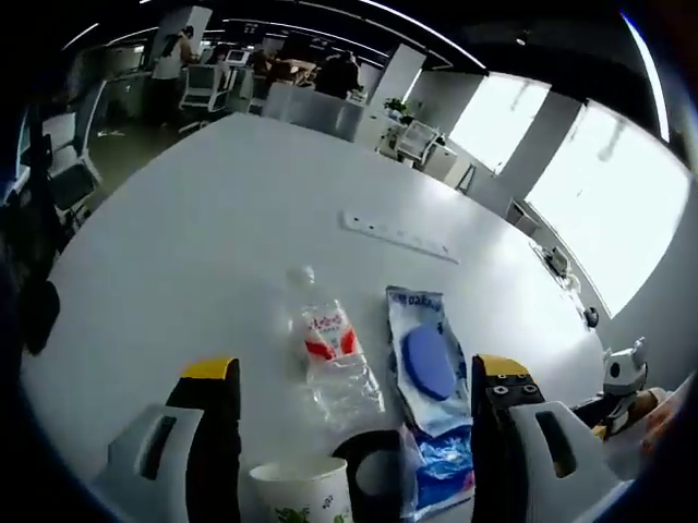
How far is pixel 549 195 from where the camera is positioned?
6.153 ft

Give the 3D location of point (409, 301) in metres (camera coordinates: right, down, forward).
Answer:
(0.078, 0.061, 0.324)

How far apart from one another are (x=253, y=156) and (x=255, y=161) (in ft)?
0.09

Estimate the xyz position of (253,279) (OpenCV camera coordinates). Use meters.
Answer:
(-0.123, 0.024, 0.259)

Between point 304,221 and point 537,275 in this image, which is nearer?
point 304,221

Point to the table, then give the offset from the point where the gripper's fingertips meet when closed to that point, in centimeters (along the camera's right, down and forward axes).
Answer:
(196, 251), offset (-20.2, -6.1, 12.2)

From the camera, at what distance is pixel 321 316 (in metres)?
0.20

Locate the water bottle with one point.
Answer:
[327,354]

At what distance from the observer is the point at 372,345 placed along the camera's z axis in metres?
0.26

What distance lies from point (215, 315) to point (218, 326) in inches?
0.54

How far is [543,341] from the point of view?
1.467 feet

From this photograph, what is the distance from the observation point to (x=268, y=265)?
0.933ft

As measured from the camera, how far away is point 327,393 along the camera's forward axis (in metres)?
0.20

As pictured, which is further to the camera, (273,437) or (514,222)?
(514,222)

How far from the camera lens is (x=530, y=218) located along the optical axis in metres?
1.87

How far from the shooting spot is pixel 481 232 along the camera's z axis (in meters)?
0.76

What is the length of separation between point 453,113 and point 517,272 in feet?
14.44

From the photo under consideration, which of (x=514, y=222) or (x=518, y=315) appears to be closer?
(x=518, y=315)

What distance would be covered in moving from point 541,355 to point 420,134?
3.12m
